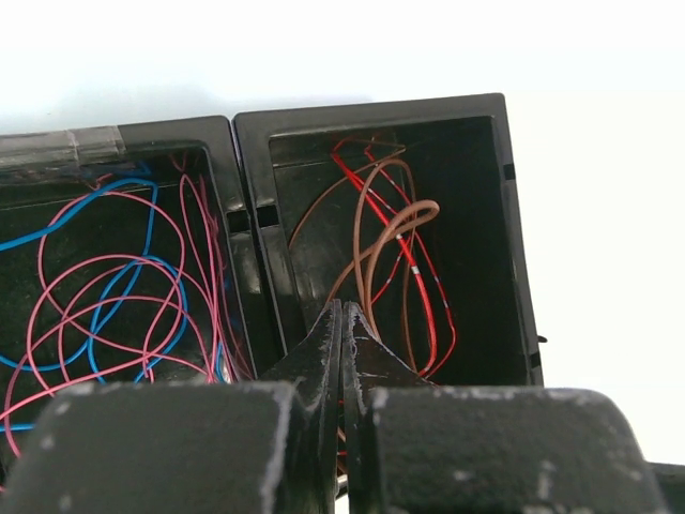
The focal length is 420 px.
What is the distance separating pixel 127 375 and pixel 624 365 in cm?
37.5

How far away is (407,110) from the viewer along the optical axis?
16.4 cm

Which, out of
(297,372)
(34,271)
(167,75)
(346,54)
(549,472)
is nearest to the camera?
(549,472)

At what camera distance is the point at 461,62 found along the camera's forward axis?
27.2cm

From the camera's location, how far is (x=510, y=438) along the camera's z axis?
31 millimetres

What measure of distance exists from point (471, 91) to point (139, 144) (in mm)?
223

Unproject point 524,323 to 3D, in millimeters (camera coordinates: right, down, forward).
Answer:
(85, 30, 198)

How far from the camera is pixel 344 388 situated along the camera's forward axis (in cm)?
7.8

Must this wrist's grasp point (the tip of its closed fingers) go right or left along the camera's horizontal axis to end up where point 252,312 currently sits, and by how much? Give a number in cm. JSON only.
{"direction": "left", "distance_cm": 3.0}

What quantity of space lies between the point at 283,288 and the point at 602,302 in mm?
301

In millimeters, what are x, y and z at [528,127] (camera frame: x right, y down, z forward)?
(131, -95, 298)

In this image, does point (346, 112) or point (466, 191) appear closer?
point (346, 112)

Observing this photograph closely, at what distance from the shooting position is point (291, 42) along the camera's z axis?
0.734 feet

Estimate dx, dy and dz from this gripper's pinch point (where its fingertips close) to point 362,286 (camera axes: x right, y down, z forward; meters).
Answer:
(0.011, -0.003, 0.084)

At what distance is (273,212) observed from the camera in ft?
0.47

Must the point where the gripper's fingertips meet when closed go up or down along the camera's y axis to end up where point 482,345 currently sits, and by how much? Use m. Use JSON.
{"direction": "down", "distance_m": 0.028}

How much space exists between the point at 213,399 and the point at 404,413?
1.5 cm

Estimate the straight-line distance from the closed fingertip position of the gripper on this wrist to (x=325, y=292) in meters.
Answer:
0.08

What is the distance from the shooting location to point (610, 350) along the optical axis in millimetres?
344

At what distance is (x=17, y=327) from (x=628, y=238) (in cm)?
41.8

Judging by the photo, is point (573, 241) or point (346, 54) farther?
point (573, 241)

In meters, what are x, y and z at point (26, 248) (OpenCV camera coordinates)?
(-0.133, -0.005, 0.172)

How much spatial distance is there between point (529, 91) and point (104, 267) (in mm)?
292

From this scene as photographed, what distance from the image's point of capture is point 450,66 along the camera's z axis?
26.8 cm

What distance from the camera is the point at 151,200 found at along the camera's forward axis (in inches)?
7.50

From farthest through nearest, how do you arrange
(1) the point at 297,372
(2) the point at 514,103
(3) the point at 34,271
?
(2) the point at 514,103
(3) the point at 34,271
(1) the point at 297,372

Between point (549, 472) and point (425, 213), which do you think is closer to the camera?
point (549, 472)
